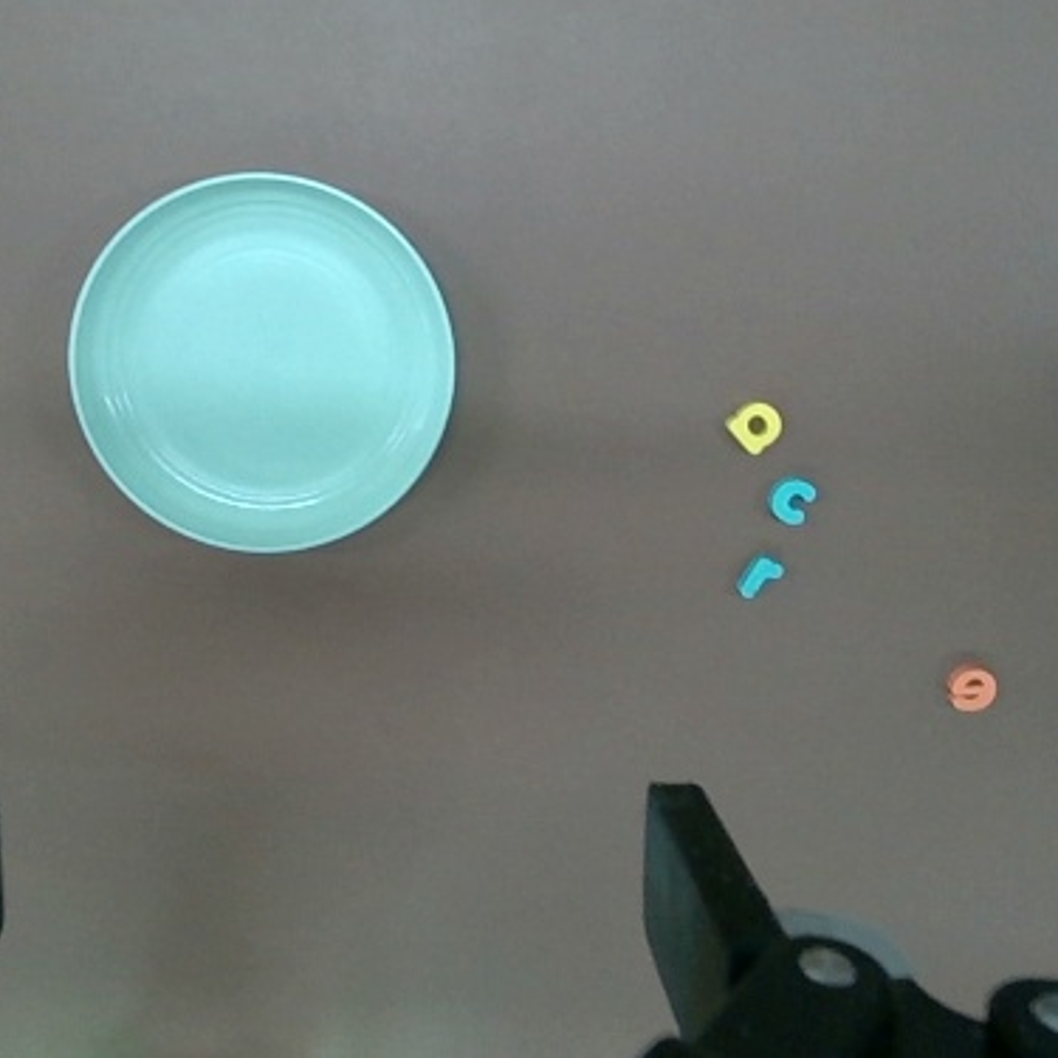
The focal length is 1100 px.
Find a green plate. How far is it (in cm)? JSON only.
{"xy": [263, 345], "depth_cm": 58.1}
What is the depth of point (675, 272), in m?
0.58
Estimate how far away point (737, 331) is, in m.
0.59
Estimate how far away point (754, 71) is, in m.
0.56
